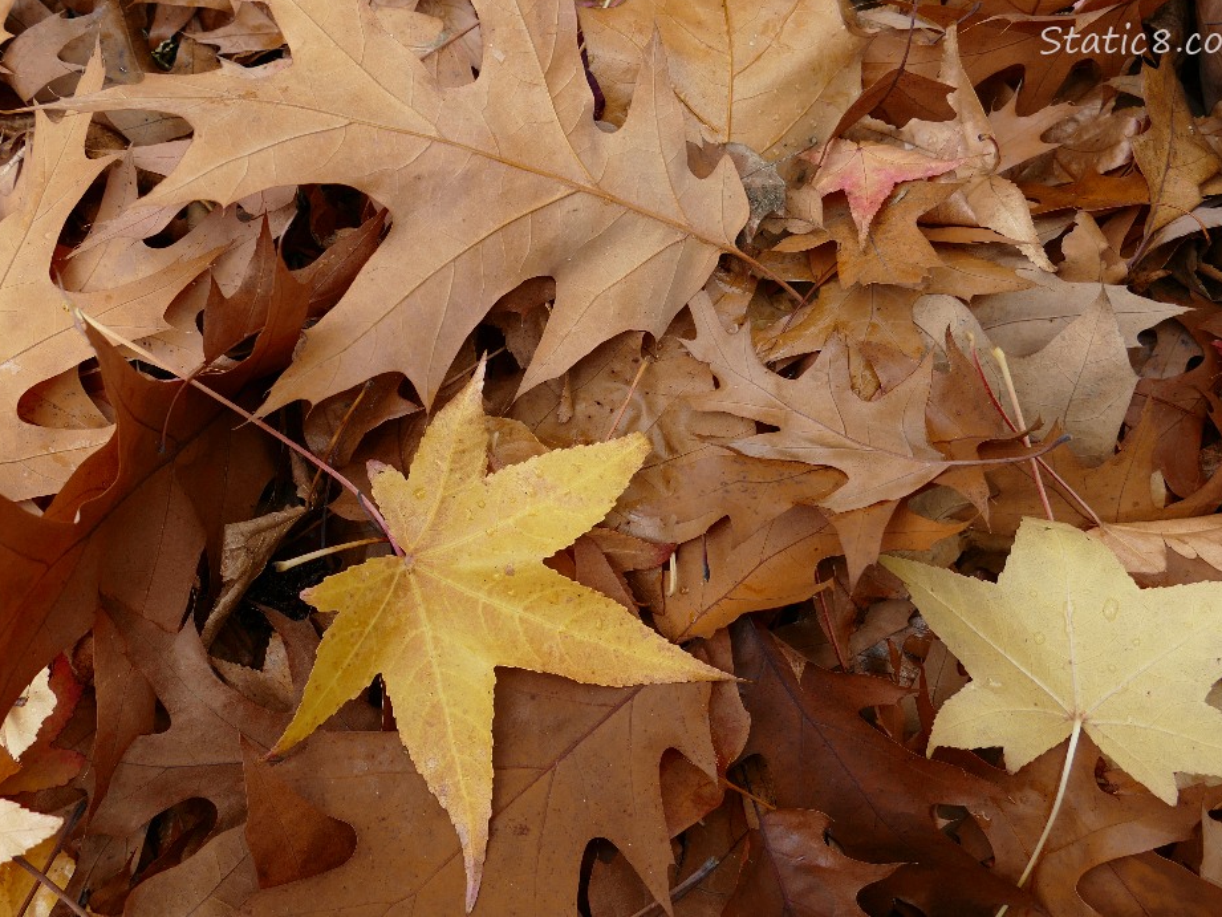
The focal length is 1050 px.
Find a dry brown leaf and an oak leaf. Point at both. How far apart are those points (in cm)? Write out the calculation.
Dry brown leaf: pixel (735, 45), depth ≈ 28.8 cm
Oak leaf: pixel (109, 543), depth ≈ 24.9 cm
Gap in the image plane ≈ 20.4 cm
Depth gap = 28.8 - 24.9 = 3.9 cm
Total distance = √(gap in the image plane² + depth gap²) = √(20.4² + 3.9²) = 20.8 cm
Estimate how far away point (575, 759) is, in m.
0.245
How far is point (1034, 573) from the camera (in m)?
0.249
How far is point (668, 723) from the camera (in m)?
0.245
